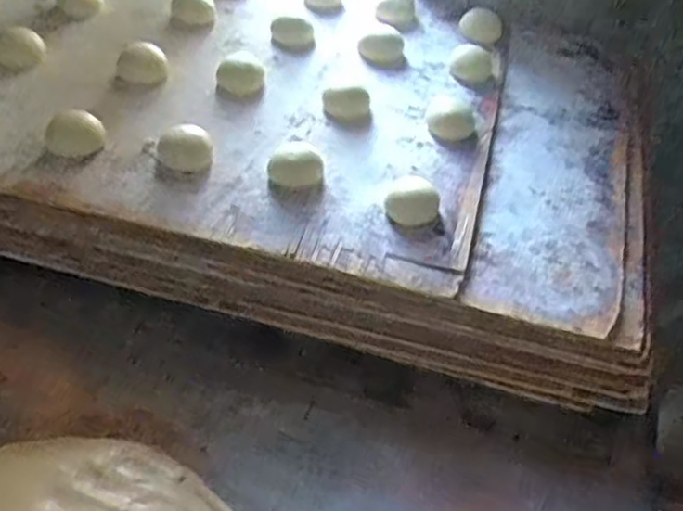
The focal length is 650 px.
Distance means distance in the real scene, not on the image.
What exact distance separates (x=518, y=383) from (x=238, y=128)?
338 mm

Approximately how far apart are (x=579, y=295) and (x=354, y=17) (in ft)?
1.417

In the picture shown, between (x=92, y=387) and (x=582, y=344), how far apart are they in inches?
15.28

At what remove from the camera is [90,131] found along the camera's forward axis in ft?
1.896

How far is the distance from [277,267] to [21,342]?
0.784 feet

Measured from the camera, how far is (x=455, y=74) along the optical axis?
0.669 m

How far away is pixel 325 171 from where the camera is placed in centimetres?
55.5

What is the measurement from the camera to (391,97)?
0.644m

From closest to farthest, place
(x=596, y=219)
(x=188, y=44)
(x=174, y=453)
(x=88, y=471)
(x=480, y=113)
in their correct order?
(x=88, y=471), (x=174, y=453), (x=596, y=219), (x=480, y=113), (x=188, y=44)

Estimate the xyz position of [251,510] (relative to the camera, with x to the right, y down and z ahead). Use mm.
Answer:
(-64, 183, 463)

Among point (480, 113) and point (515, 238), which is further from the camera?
point (480, 113)

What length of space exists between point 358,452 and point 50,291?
0.313m

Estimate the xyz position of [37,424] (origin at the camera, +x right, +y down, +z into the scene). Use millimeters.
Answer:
(-233, 130, 508)

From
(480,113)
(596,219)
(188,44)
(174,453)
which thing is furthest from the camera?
(188,44)

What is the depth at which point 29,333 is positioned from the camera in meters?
0.577

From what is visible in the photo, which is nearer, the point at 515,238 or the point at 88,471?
the point at 88,471

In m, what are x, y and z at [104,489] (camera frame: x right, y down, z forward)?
(-0.158, 0.156, 0.437)

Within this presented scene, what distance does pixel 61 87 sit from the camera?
634 mm

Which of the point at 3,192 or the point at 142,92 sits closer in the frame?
the point at 3,192

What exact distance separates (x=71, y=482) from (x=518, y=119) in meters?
0.502

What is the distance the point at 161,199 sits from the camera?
0.533m

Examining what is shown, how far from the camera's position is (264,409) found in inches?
20.60

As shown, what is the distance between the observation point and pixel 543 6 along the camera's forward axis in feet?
2.702
